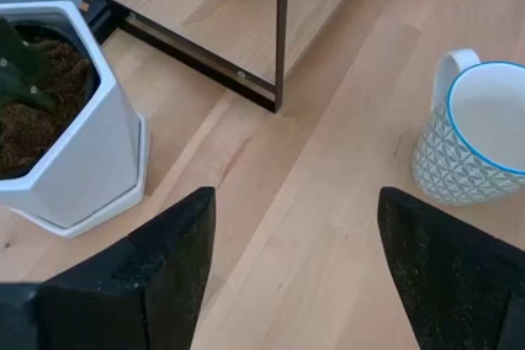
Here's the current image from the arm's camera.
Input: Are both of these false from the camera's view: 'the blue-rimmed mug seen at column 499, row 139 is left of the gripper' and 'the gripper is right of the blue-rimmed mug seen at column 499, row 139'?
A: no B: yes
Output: B: yes
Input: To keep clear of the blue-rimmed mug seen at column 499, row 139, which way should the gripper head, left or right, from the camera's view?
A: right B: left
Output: B: left
